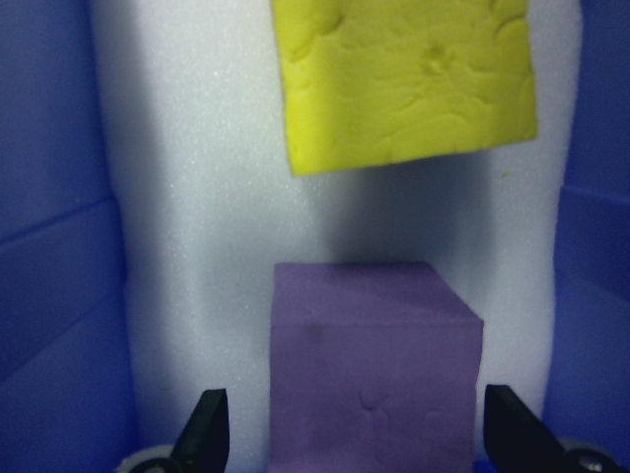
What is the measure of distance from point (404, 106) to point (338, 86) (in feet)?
0.054

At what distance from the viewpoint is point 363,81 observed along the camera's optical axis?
109mm

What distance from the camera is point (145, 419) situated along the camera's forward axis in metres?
0.192

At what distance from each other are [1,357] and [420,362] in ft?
0.357

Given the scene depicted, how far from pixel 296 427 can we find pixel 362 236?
7.7cm

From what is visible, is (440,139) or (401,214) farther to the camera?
(401,214)

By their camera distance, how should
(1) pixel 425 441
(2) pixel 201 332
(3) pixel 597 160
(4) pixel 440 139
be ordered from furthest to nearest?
1. (2) pixel 201 332
2. (3) pixel 597 160
3. (1) pixel 425 441
4. (4) pixel 440 139

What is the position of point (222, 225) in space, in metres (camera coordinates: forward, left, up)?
(0.176, 0.035, 0.004)

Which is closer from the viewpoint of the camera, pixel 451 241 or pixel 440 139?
pixel 440 139

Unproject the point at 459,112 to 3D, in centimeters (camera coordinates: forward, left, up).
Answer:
(11.0, -3.5, 3.0)

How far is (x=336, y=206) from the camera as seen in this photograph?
0.578ft

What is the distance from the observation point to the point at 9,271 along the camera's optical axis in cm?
11.9

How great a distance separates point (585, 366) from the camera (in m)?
0.172

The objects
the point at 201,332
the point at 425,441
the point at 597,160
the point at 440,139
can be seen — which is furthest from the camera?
the point at 201,332

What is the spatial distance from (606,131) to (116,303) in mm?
186

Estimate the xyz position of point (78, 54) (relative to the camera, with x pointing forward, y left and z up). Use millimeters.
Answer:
(154, 79, 61)

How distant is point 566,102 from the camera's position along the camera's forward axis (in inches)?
6.70

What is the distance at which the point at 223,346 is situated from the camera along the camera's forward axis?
185 mm

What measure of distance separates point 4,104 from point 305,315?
98mm

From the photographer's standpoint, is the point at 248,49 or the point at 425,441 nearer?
the point at 425,441

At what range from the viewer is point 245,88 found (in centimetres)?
16.7

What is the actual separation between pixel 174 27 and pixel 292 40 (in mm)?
75

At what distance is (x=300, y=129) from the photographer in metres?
0.111
